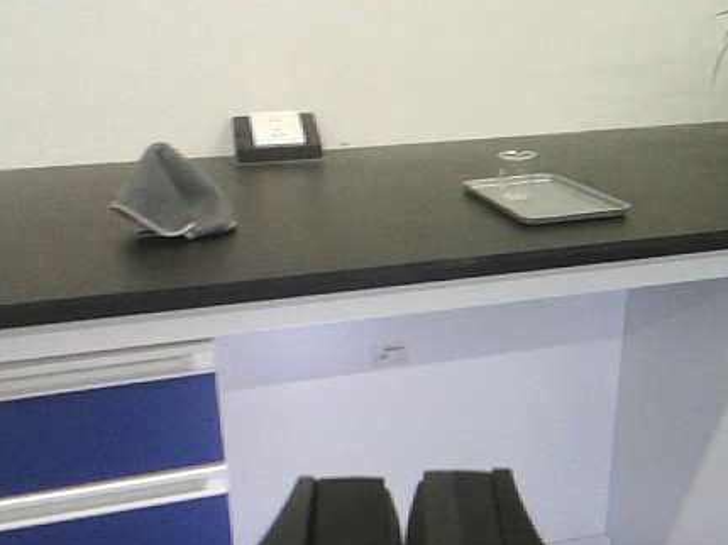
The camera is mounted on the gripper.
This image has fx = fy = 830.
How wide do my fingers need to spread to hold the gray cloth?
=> 115 mm
